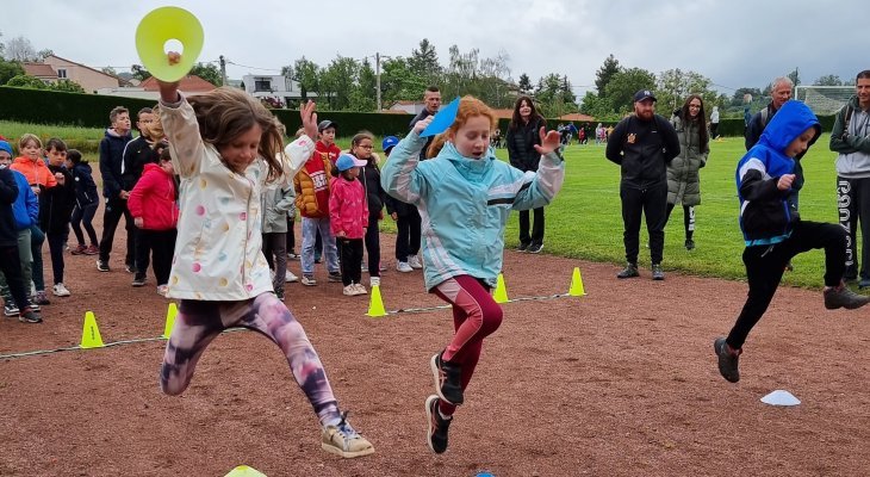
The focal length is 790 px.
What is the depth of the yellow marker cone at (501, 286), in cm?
917.2
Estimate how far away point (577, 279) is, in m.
9.438
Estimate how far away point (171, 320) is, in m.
7.633
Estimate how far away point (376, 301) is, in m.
8.508
